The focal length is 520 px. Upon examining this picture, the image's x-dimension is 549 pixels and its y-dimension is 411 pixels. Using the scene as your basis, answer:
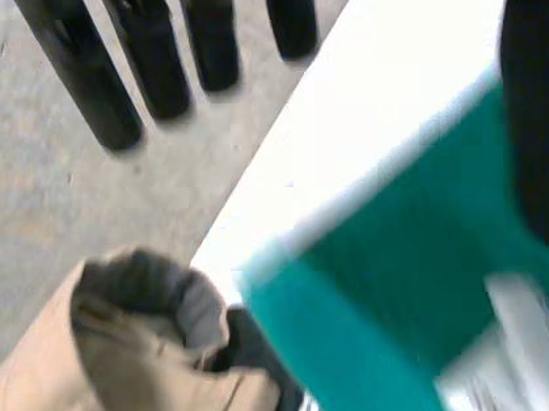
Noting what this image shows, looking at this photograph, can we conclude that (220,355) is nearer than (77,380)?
No

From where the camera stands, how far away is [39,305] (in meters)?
0.53

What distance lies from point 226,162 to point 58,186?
0.17 meters

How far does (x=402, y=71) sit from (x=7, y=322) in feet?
1.47

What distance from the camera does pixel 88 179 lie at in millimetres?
526

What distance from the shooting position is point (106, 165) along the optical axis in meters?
0.53

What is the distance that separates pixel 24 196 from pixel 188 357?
1.054ft

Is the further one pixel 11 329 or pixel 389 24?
pixel 11 329

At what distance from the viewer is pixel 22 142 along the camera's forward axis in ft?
1.65

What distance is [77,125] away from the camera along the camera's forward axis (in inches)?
20.31

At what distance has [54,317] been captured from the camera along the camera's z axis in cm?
23.8

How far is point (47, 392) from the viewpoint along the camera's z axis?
0.21 m

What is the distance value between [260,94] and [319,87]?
0.09 meters

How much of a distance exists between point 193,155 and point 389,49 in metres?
0.24

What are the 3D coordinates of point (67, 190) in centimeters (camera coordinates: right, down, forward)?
(-20.6, -1.5, 52.1)

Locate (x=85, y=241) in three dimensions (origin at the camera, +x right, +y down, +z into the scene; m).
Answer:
(-0.193, 0.037, 0.534)

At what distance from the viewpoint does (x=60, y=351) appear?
219 mm

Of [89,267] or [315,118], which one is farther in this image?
[315,118]

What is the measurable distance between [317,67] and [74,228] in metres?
0.30

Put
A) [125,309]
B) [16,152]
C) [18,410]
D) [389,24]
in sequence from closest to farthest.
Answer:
[18,410]
[125,309]
[389,24]
[16,152]

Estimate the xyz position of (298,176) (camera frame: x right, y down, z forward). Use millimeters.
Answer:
(20, -24, 425)

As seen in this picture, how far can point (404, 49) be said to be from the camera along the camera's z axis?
0.38 m

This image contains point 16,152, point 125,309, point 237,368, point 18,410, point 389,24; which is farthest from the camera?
point 16,152
